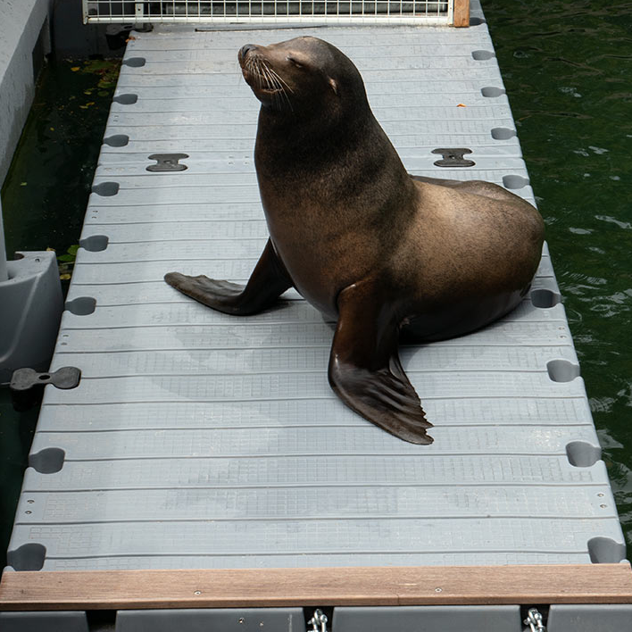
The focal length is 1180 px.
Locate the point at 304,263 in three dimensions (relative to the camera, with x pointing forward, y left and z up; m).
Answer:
(4.01, 0.04, 0.18)

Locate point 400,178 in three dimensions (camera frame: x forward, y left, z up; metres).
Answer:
(4.02, -0.29, 0.47)

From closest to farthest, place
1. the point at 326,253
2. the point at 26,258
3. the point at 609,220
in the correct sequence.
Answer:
the point at 326,253
the point at 26,258
the point at 609,220

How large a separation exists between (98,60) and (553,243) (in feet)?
12.9

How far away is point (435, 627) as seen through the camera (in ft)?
10.8

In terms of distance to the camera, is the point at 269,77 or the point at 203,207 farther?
the point at 203,207

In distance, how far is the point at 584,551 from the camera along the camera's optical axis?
11.1 ft

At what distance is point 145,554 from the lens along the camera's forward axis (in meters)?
3.40

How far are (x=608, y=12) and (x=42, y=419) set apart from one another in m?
6.44

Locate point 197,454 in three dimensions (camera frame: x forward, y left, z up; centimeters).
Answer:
(379, 38, -45)

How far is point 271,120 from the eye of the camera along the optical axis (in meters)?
3.83

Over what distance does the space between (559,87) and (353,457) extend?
4.86 meters

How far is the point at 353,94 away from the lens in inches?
150

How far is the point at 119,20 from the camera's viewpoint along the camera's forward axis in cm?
696

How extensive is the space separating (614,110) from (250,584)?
5207 millimetres

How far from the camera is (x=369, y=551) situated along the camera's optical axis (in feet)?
11.2

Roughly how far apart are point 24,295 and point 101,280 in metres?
0.33

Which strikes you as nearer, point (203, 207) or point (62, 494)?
point (62, 494)

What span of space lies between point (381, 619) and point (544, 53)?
5978 mm

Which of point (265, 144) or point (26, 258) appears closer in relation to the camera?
point (265, 144)

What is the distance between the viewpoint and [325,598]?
3243mm

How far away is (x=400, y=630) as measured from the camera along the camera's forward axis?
328cm

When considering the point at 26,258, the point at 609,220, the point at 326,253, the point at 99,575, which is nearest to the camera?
the point at 99,575
